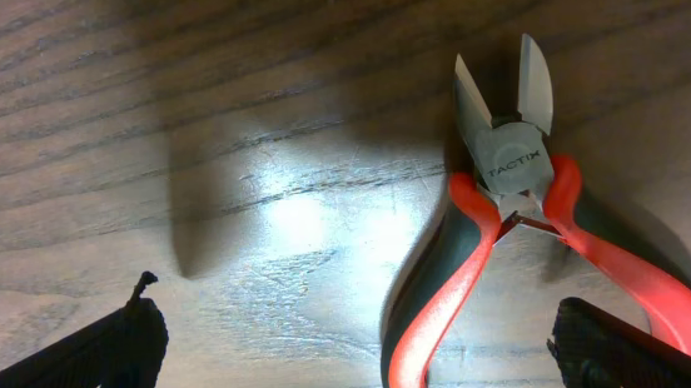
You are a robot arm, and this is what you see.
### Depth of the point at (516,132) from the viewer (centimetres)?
7.3 cm

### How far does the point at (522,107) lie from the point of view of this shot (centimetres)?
7.2 cm

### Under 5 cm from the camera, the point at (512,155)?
No

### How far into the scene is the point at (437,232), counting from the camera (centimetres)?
9.7 cm

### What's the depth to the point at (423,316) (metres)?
0.094 m

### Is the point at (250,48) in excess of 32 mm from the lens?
Yes

